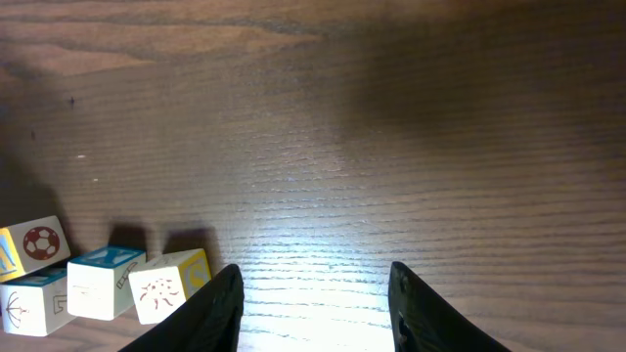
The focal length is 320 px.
Would taping a card over the left half of the image leave the ladybird block at <33, 243> mostly uncovered?
A: no
B: yes
-> A
Judging by the camera image, is 'the gripper is not to the left of the ladybird block at <33, 243>' true or false?
A: true
B: false
-> A
If the gripper moves right in the camera's view, relative to the pale block at <99, 286> is it heading toward it or away from it?
A: away from it
B: toward it
-> A
